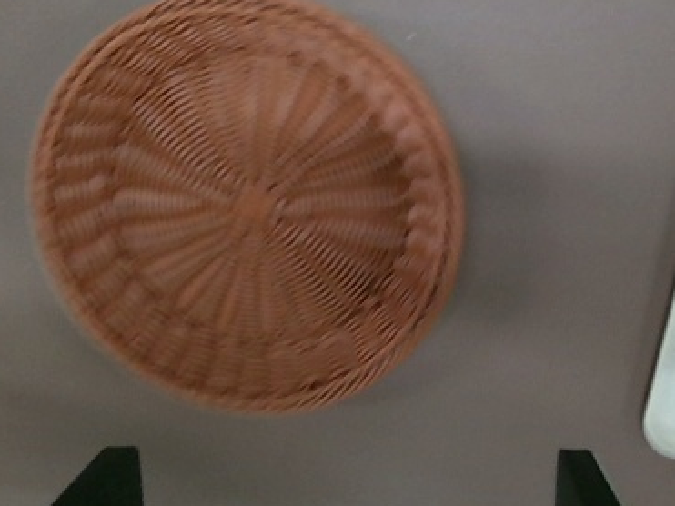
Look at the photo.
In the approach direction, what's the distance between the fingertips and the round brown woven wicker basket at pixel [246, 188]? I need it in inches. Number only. 14.1
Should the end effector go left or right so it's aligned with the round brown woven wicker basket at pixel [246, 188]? left
